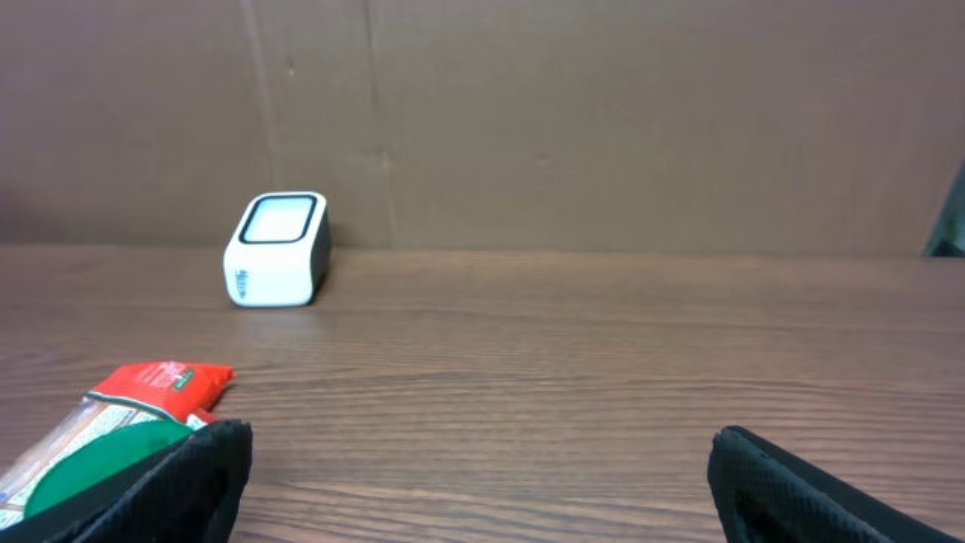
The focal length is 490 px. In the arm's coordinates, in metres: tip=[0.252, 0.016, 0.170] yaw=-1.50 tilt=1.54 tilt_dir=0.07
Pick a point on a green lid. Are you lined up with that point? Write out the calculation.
Green lid: at (97, 453)
Going straight down, the gripper lands: below the picture
Gap right in the picture ≈ -0.182 m
Gap up in the picture ≈ 0.095 m
Picture right, in the arm's axes = (cos(yaw), sin(yaw)) = (cos(-1.50), sin(-1.50)) = (0.071, -0.997)
Picture up, in the arm's axes = (-sin(yaw), cos(yaw)) = (0.997, 0.071)
Move = gap right · picture right + gap up · picture up = -0.182 · (0.071, -0.997) + 0.095 · (0.997, 0.071) = (0.082, 0.188) m
New position = tip + move = (0.252, 0.016) + (0.082, 0.188) = (0.334, 0.204) m
Distance to move = √(0.082² + 0.188²) = 0.205 m
Lined up (within 0.02 m)? 0.205 ≥ 0.02, so no
